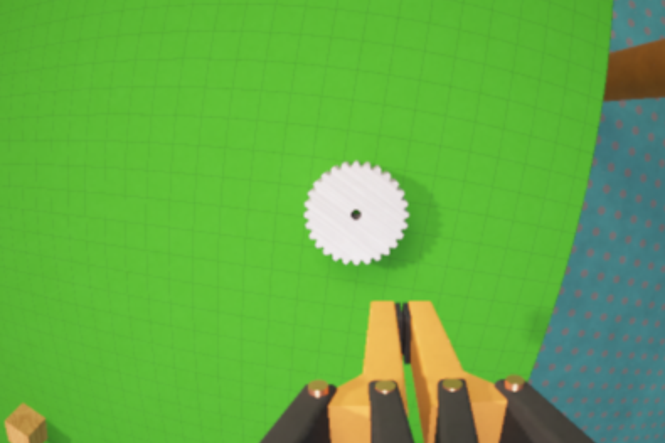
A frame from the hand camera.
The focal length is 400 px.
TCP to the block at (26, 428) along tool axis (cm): 5.7
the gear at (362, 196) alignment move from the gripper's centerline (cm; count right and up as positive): -1.5, +4.0
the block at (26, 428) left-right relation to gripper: left
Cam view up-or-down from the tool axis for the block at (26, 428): down
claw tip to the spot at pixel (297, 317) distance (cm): 10.2
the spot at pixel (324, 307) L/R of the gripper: left
